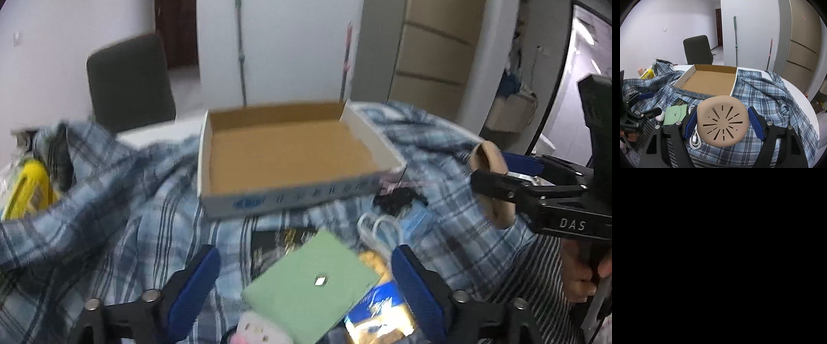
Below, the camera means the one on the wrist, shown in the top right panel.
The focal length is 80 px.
(1) So how far away from us is the empty cardboard box at (709, 79) in this picture in millimetres?
Solution: 364
(2) Is the surface at (784, 52) less than 300 mm from the camera? (Y/N)
Solution: N.
(3) Verify: the blue plaid shirt at (766, 90) has smaller depth from the camera than the surface at (764, 73). (Y/N)
Solution: Y.
(4) distance camera the surface at (719, 107)
(in millimetres)
Solution: 102
(5) The surface at (743, 69) closer than the surface at (781, 108)? (Y/N)
Solution: N.
(6) Quick one: depth of the surface at (738, 90) in millimetres?
Solution: 311
(7) What's the range from the camera to the surface at (746, 115) in millimetres?
Solution: 103
(8) How far is the surface at (738, 90) from the blue plaid shirt at (766, 90) in millimetres?
Solution: 111
